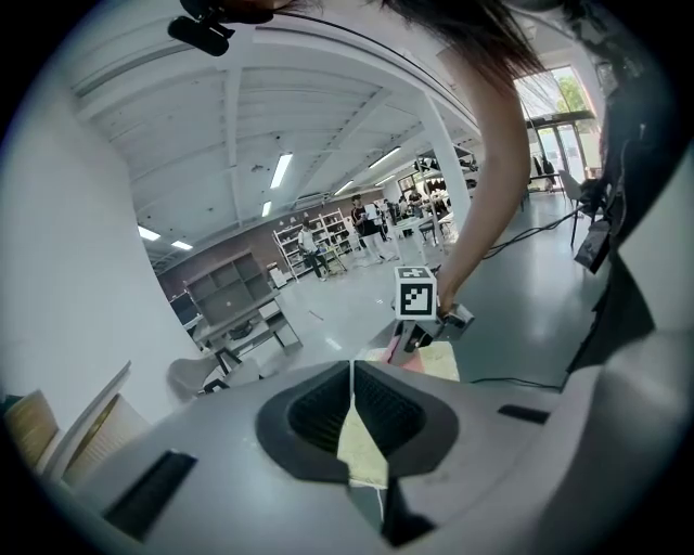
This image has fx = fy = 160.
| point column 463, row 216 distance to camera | 6.5 feet |
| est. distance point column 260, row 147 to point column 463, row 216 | 10.9 feet |
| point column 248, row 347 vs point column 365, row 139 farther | point column 365, row 139 |
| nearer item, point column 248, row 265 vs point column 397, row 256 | point column 248, row 265 |
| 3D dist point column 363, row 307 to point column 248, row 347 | 5.3 feet |
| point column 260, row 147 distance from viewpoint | 6.7 feet |
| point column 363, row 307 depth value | 7.5 feet |
